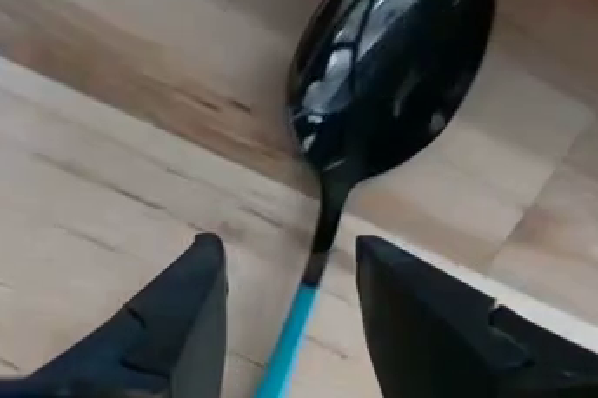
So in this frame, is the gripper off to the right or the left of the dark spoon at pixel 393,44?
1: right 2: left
2: left
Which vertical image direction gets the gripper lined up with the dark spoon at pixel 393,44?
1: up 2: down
1: up
